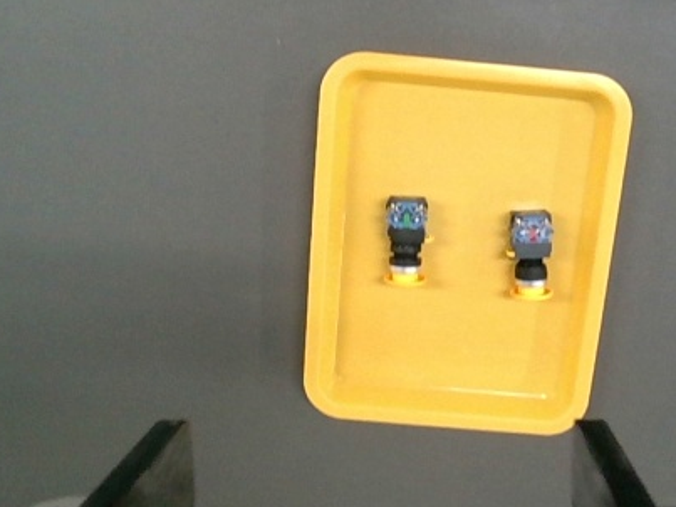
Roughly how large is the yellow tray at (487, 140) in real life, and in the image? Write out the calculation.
Real size ~ 33.3 cm
Edge pixels: (449, 425), (479, 64)
Size in pixels = sqrt((479 - 449)**2 + (425 - 64)**2) = 362 px
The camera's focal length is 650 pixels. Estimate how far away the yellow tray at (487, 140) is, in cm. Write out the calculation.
Depth = focal length * real size / size in pixels = 650 * 33.3 / 362 = 59.8 cm
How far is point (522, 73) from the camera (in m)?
0.543
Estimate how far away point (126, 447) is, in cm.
64.6
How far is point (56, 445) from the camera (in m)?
0.646
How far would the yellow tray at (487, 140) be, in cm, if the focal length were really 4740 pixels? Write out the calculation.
Depth = focal length * real size / size in pixels = 4740 * 33.3 / 362 = 436.0 cm
